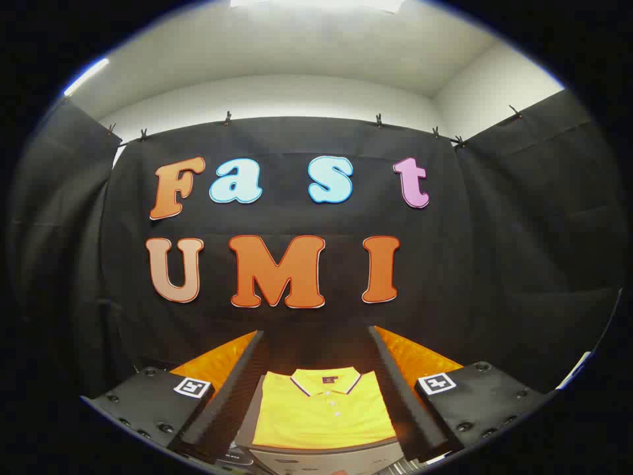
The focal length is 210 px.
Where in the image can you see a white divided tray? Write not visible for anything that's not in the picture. not visible
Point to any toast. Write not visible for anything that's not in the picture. not visible
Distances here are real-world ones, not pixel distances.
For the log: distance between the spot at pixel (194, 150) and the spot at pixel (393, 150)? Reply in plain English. The spot at pixel (194, 150) and the spot at pixel (393, 150) are 40.9 inches apart.
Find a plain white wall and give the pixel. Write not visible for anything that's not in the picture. (285, 95)
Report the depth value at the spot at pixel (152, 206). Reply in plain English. The spot at pixel (152, 206) appears at a camera distance of 32.4 inches.
